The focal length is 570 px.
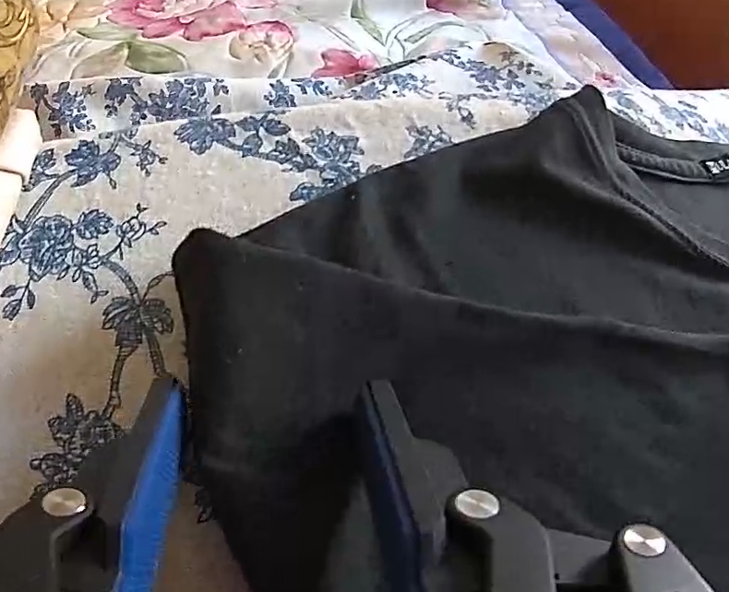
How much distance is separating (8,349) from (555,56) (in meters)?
0.89

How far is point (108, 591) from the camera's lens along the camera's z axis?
2.39 inches

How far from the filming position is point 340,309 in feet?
0.44

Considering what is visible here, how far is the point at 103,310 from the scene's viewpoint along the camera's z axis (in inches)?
5.19

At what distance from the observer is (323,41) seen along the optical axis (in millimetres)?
713

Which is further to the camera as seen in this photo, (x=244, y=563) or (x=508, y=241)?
(x=508, y=241)

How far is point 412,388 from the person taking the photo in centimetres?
13.0

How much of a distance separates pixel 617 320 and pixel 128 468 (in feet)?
0.44

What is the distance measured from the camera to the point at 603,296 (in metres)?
0.16

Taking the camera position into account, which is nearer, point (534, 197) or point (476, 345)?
point (476, 345)

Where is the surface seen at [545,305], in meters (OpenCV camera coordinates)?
(0.050, 0.003, 0.152)

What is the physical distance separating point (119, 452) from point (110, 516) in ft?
0.06

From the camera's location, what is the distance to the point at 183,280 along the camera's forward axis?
13.2 centimetres

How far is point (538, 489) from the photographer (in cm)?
12.2

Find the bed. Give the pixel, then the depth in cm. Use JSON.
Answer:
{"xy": [284, 0], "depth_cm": 77.9}

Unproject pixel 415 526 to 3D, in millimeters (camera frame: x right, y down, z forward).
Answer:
(8, 33, 76)

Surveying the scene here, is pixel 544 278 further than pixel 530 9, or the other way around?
pixel 530 9

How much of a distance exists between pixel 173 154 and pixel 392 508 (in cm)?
13.0
